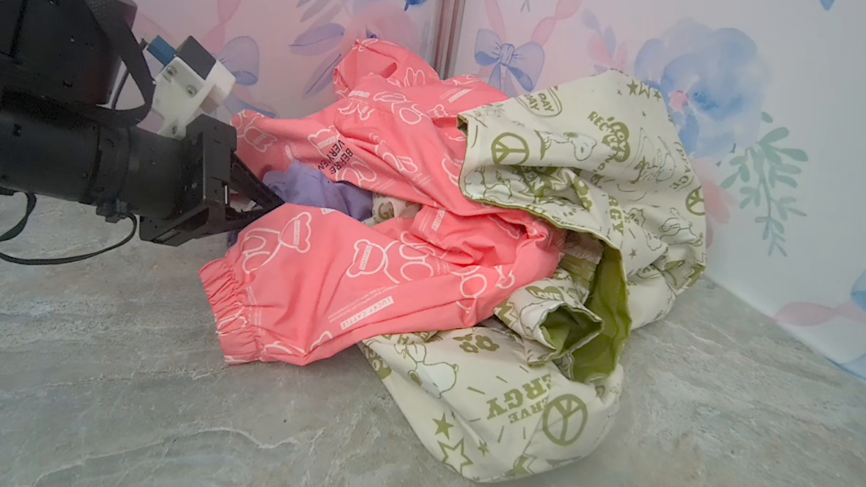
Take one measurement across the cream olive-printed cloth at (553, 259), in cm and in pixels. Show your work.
Actual size ≈ 35.3 cm
Endpoints: (461, 474), (631, 79)
Size in the image = √((631 - 461)² + (474 - 79)²) = 430 px
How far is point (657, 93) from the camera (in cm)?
43.8
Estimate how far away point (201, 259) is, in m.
0.447
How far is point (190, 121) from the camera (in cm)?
34.4
